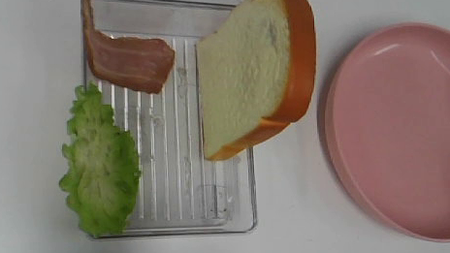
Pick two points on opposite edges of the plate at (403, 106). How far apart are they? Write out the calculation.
True size ≈ 19.7 cm
Opposite edges: (403, 24), (403, 232)
Size in the image = 232 − 24 = 208 px
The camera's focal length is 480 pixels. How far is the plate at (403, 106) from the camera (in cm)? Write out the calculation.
Depth = focal length × true size ÷ size in the image = 480 × 19.7 ÷ 208 = 45.5 cm
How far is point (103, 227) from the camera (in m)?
0.338
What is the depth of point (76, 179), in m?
0.311
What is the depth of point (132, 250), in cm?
39.4
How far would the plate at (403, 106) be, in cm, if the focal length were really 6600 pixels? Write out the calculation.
Depth = focal length × true size ÷ size in the image = 6600 × 19.7 ÷ 208 = 625.1 cm
